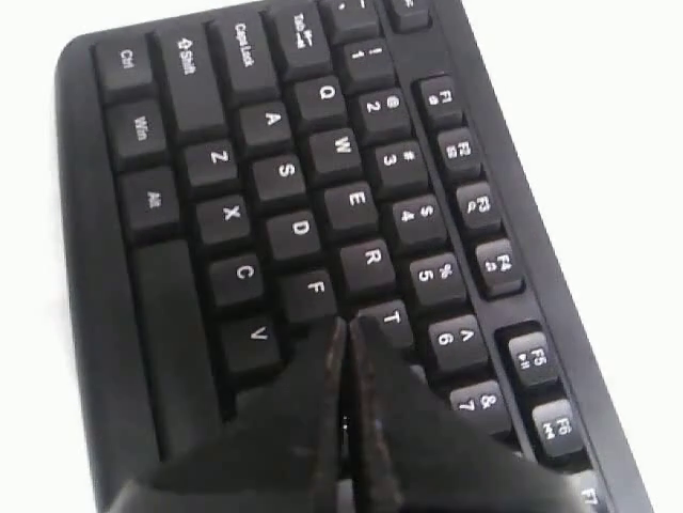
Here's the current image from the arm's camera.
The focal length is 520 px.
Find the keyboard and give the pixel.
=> [215, 160]
